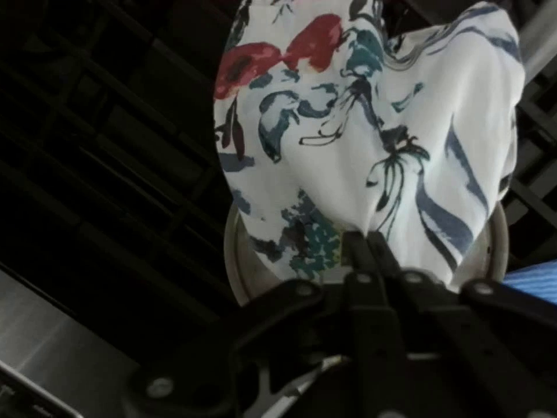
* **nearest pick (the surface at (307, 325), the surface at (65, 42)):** the surface at (307, 325)
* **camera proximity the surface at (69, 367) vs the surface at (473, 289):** the surface at (473, 289)
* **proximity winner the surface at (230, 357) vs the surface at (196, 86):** the surface at (230, 357)
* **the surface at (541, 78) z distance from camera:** 0.340 m
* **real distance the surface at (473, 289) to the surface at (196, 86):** 0.314 m
